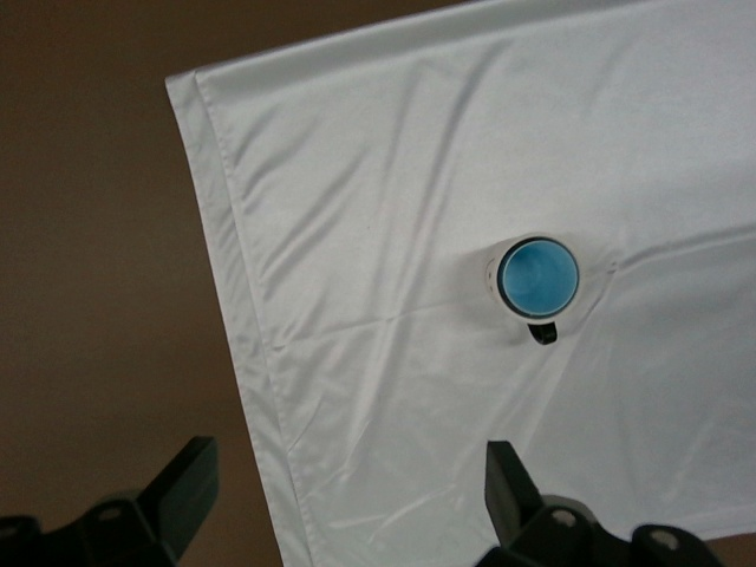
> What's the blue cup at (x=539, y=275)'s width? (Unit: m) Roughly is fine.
0.09m
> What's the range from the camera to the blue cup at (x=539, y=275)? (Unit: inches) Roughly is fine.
19in
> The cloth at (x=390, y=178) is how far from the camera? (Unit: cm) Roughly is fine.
55cm
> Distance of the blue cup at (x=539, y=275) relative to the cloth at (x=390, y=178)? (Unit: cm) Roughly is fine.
21cm
